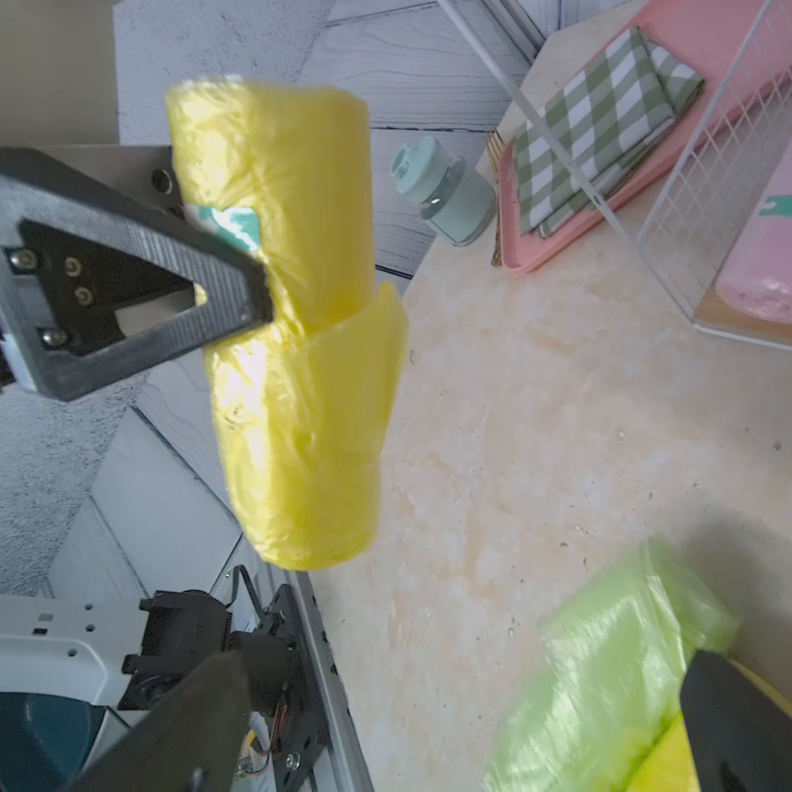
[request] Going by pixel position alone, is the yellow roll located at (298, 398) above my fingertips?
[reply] Yes.
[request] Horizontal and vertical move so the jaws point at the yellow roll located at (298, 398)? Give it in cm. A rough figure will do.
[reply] Left 5cm, up 3cm.
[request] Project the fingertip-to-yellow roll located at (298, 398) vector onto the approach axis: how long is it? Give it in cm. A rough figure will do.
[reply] 6cm.
